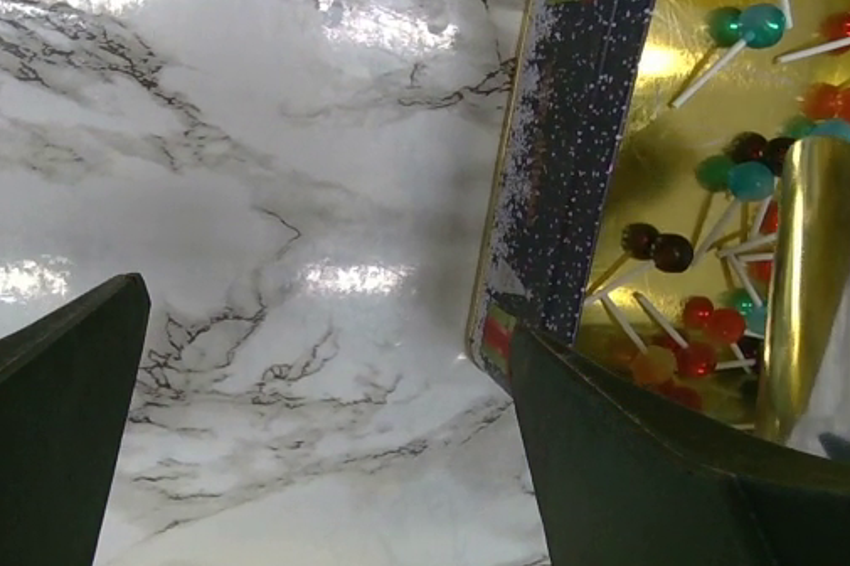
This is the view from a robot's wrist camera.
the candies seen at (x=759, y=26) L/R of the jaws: Right.
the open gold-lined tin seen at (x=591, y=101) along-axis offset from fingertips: 58 millimeters.
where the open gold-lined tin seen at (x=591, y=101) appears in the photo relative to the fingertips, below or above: Above.
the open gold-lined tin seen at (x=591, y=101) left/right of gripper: Right.
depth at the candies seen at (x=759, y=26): 209 millimeters.
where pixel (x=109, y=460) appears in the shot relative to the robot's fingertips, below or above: Below.
